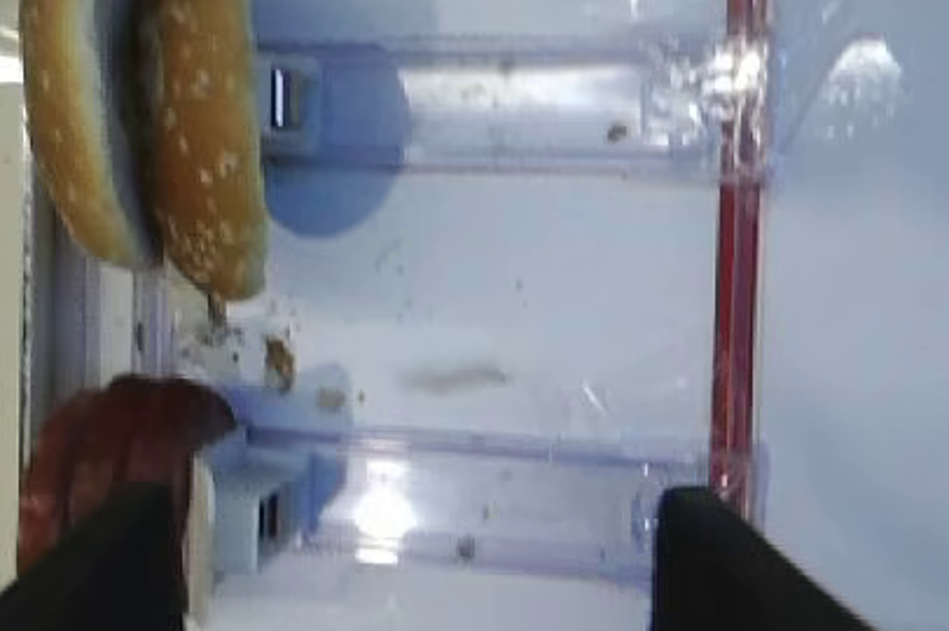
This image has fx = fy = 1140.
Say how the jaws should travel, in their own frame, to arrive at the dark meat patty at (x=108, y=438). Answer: left 7.5 cm, then down 7.1 cm, then forward 14.8 cm
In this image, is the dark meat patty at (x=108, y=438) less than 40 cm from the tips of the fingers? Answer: yes
